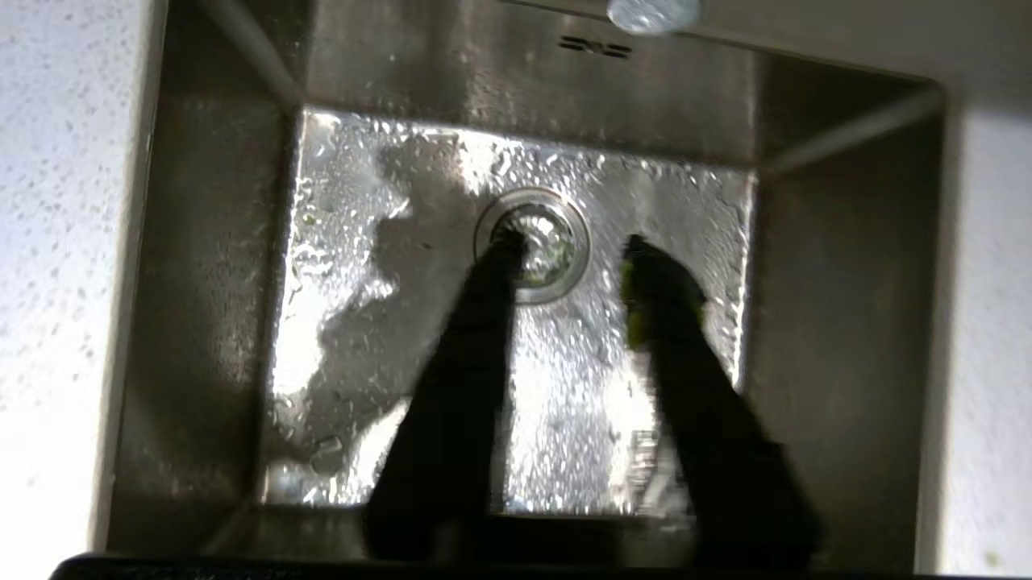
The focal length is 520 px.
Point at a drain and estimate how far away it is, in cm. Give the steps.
Pixel: (532, 212)
Endpoints: (497, 199), (573, 285)
Size in the image = sqrt((573 - 497)^2 + (285 - 199)^2) = 115 px
Actual size ≈ 11.3 cm
Depth = focal length * actual size / size in the image = 520 * 11.3 / 115 = 51.1 cm
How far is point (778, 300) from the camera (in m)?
0.489
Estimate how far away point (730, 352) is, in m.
0.534
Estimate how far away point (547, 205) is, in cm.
52.0
